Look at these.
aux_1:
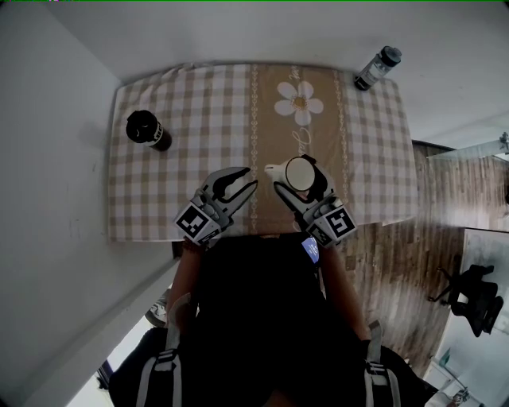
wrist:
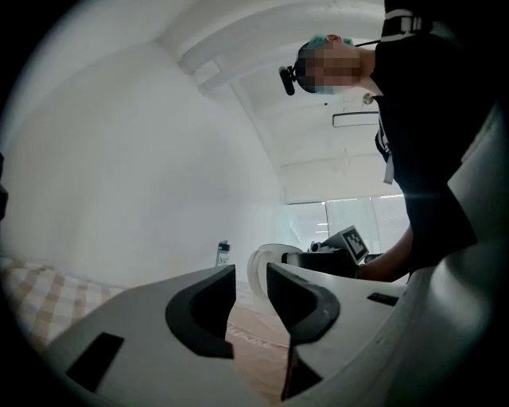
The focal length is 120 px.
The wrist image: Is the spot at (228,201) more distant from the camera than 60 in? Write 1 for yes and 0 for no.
0
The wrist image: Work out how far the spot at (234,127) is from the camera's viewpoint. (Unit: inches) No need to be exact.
39 in.
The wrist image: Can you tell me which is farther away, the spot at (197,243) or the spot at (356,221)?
The spot at (356,221).
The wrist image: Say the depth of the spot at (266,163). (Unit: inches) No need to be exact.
70 in.
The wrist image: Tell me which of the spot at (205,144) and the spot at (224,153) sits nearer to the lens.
The spot at (205,144).
